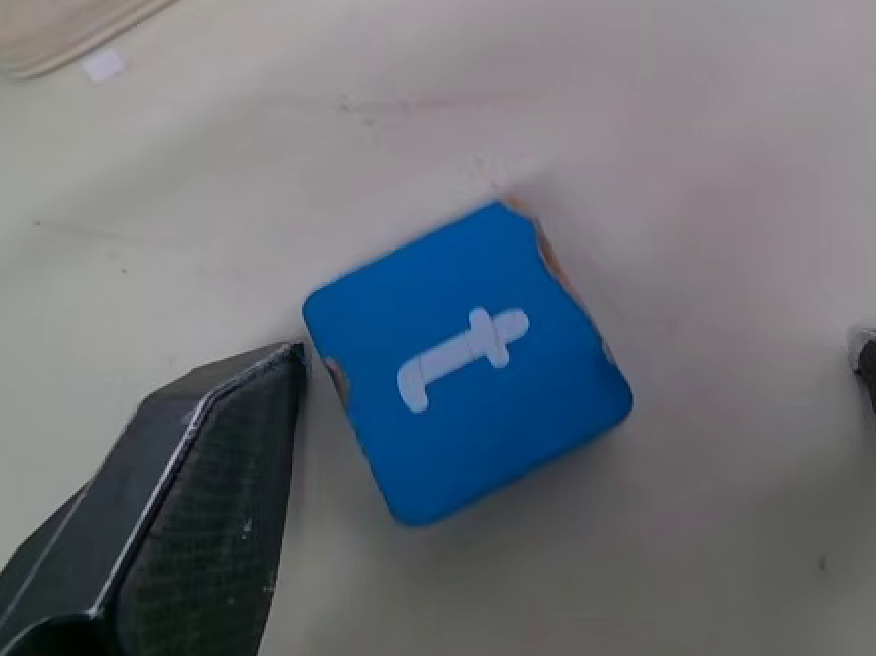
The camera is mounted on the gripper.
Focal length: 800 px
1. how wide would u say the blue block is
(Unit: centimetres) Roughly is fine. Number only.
3
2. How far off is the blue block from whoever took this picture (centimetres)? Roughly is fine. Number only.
9
